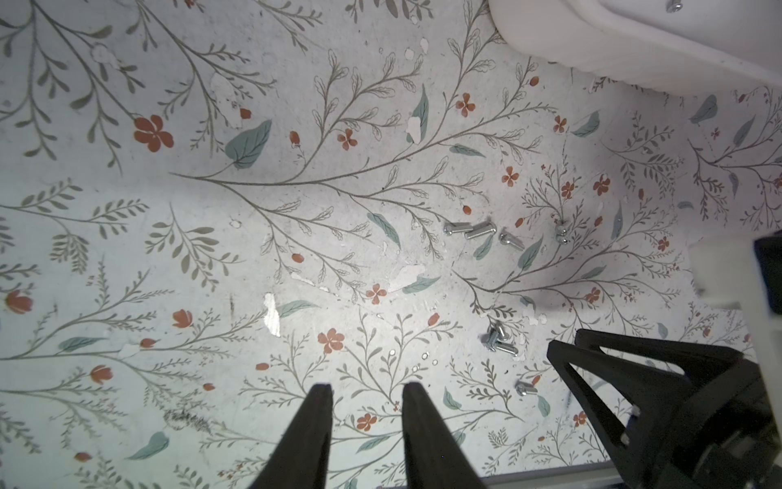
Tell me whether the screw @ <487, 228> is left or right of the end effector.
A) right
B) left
A)
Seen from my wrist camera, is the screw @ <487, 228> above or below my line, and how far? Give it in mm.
up: 4 millimetres
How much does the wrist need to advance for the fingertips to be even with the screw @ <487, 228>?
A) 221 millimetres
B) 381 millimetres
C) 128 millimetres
C)
